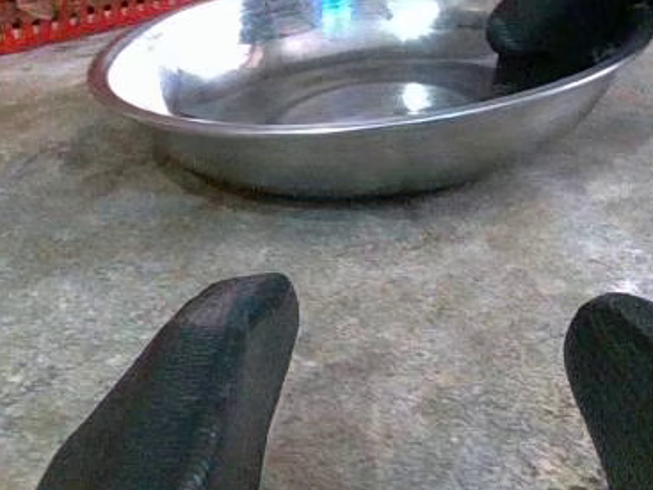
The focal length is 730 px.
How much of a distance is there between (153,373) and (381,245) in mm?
100

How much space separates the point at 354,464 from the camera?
114mm

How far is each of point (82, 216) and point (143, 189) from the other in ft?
0.061

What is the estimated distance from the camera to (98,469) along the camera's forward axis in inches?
2.52

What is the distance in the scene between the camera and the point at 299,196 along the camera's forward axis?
19.6cm

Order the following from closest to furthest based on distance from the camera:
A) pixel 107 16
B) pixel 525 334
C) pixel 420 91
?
pixel 525 334, pixel 420 91, pixel 107 16

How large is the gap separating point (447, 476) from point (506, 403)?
0.019m

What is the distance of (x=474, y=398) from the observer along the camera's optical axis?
124 mm

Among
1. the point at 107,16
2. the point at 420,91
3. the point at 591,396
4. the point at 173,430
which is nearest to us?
the point at 173,430

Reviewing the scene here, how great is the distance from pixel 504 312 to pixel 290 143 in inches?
2.45

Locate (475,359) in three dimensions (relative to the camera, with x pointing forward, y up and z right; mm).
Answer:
(133, -21, 28)

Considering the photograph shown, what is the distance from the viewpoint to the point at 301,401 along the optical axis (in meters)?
0.128

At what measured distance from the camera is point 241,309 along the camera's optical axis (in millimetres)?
95

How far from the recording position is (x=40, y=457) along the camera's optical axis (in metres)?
0.123

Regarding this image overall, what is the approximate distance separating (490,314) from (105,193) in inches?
4.79

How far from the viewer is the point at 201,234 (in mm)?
186

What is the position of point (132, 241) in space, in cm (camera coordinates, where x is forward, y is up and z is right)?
(18.5, 0.1, -4.8)

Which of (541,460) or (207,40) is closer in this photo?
(541,460)

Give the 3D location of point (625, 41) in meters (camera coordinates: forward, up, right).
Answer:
(0.194, 0.056, 0.083)

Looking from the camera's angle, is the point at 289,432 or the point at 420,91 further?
the point at 420,91

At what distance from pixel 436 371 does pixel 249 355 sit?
0.053 metres

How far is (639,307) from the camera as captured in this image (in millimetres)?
95
